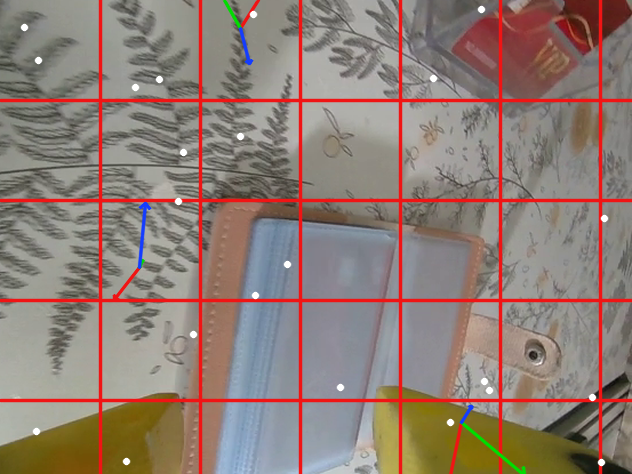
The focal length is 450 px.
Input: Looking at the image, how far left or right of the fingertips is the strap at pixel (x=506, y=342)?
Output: 11.8 cm to the right.
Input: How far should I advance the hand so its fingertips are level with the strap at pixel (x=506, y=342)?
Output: 11.2 cm.
